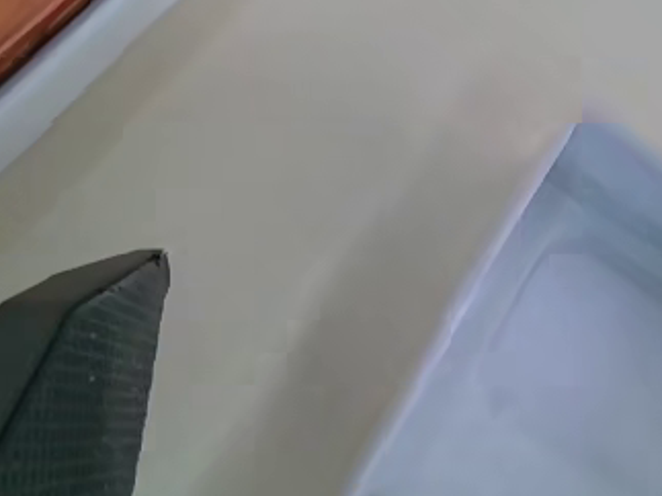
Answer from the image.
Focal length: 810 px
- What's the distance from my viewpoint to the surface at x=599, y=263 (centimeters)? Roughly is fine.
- Approx. 20 centimeters
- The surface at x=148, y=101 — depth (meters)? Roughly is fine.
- Approx. 0.19 meters
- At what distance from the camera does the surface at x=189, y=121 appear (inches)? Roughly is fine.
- Approx. 7 inches
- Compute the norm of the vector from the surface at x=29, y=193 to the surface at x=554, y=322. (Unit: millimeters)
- Approx. 120 millimeters
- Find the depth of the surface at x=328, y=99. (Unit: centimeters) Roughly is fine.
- Approx. 20 centimeters
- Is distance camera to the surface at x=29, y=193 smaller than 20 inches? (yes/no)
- Yes
